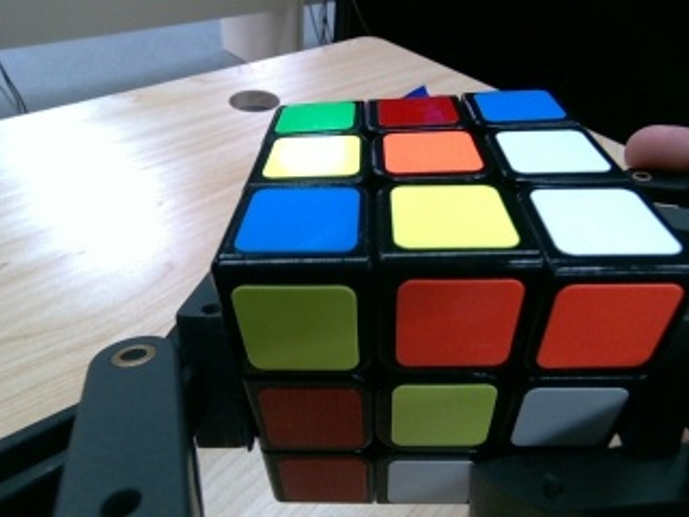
**Question:** For this image, determine the depth of the cube at (453, 291). Report lengths in centimetres. Round it.
**Answer:** 6 centimetres

**Question:** Distance between point (345, 199) and the cube at (453, 291) please
Report lengths in centimetres. Round it.
**Answer:** 2 centimetres

**Question:** Which lies at a shorter distance from the camera: point (380, 332) or point (263, 22)?
**Answer:** point (380, 332)

**Question:** Let me check the distance from point (20, 440) to point (132, 162). Report lengths in centimetres. Round it.
**Answer:** 34 centimetres

**Question:** So how far away from us is point (287, 343) in this picture? Report lengths in centimetres. Round it.
**Answer:** 7 centimetres

**Question:** Can you estimate how far point (263, 22) is from point (380, 332)? Report lengths in centimetres. Round it.
**Answer:** 215 centimetres

